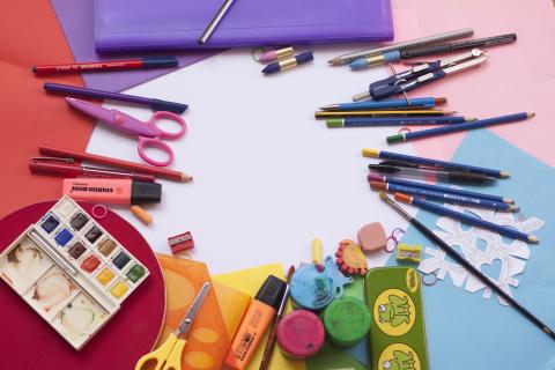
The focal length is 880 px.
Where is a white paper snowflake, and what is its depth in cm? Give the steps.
Position in the image: (480, 250)
Edge pixels: (420, 263), (537, 246)
Size in the image = sqrt((537 - 420)^2 + (263 - 246)^2) = 118 px
Real size: about 12.9 cm
Depth = focal length * real size / size in the image = 880 * 12.9 / 118 = 96.2 cm
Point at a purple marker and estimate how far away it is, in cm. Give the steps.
Position in the image: (117, 97)
Edge pixels: (44, 84), (186, 108)
Size in the image = sqrt((186 - 44)^2 + (108 - 84)^2) = 144 px
Real size: about 16.2 cm
Depth = focal length * real size / size in the image = 880 * 16.2 / 144 = 99.0 cm
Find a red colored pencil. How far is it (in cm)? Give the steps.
Position in the image: (116, 163)
Edge pixels: (38, 148), (192, 178)
Size in the image = sqrt((192 - 38)^2 + (178 - 148)^2) = 157 px
Real size: about 17.0 cm
Depth = focal length * real size / size in the image = 880 * 17.0 / 157 = 95.3 cm
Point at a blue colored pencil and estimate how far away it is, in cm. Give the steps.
Position in the image: (459, 127)
Edge pixels: (386, 139), (533, 115)
Size in the image = sqrt((533 - 386)^2 + (139 - 115)^2) = 149 px
Real size: about 17.2 cm
Depth = focal length * real size / size in the image = 880 * 17.2 / 149 = 101.6 cm
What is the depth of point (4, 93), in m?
0.970
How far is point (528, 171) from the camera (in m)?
0.998
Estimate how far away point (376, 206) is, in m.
0.969
